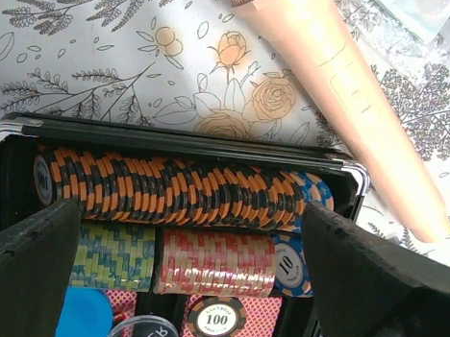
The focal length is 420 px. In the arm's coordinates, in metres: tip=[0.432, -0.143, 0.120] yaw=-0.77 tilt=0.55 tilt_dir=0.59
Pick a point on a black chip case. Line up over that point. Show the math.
Black chip case: at (167, 132)
Spot straight below the gripper: (171, 145)
Offset right in the picture ≈ -0.001 m
Offset up in the picture ≈ 0.002 m
Picture right, in the arm's axes = (cos(yaw), sin(yaw)) = (cos(-0.77), sin(-0.77)) = (0.718, -0.696)
Picture up, in the arm's axes = (-sin(yaw), cos(yaw)) = (0.696, 0.718)
Move = offset right × picture right + offset up × picture up = -0.001 × (0.718, -0.696) + 0.002 × (0.696, 0.718) = (0.001, 0.002) m
Goal = tip + move = (0.432, -0.143) + (0.001, 0.002) = (0.433, -0.141) m
Distance to move = √(0.001² + 0.002²) = 0.002 m
Lined up already (within 0.02 m)? 0.002 < 0.02, so yes
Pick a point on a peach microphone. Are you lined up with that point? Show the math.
Peach microphone: at (331, 62)
Spot straight below the gripper: (171, 145)
Offset right in the picture ≈ 0.080 m
Offset up in the picture ≈ 0.043 m
Picture right, in the arm's axes = (cos(yaw), sin(yaw)) = (cos(-0.77), sin(-0.77)) = (0.718, -0.696)
Picture up, in the arm's axes = (-sin(yaw), cos(yaw)) = (0.696, 0.718)
Move = offset right × picture right + offset up × picture up = 0.080 × (0.718, -0.696) + 0.043 × (0.696, 0.718) = (0.087, -0.025) m
Goal = tip + move = (0.432, -0.143) + (0.087, -0.025) = (0.519, -0.168) m
Distance to move = √(0.087² + (-0.025)²) = 0.091 m
Lined up (within 0.02 m)? 0.091 ≥ 0.02, so no
